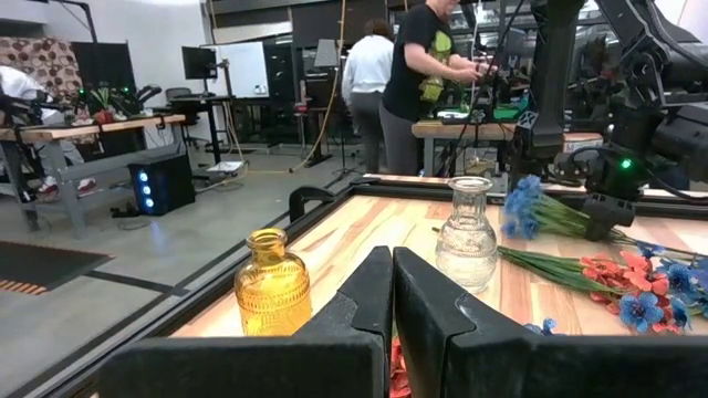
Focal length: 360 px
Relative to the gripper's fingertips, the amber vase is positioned 7.8 centimeters left, 11.2 centimeters down and 15.4 centimeters forward.
